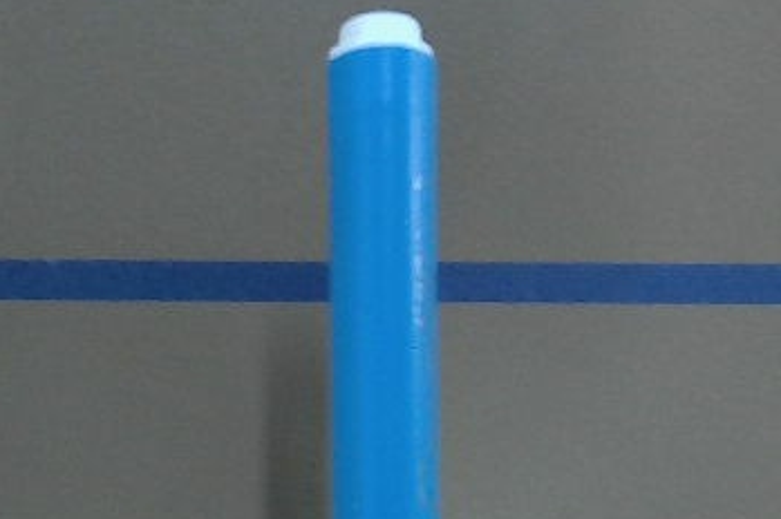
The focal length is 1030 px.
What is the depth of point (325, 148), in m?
0.253
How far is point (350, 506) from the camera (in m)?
0.136
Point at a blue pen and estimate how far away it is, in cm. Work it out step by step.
Pixel: (379, 63)
Edges: (334, 432), (437, 431)
Apparent size = √((437 - 334)² + (432 - 431)²) = 103 px
Physical size ≈ 1.4 cm
Depth = focal length · physical size / apparent size = 1030 · 1.4 / 103 = 14.0 cm
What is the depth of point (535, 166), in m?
0.254
